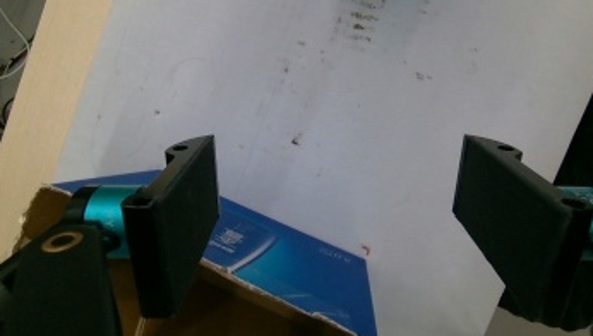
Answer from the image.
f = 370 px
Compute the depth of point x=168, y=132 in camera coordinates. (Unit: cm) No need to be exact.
41 centimetres
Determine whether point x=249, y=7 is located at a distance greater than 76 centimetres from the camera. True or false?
False
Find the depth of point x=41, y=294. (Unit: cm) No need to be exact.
6 centimetres
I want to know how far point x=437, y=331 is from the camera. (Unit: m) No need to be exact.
0.39 metres
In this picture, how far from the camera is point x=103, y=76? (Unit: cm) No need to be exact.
41 centimetres
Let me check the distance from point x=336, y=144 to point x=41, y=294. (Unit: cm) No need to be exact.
34 centimetres
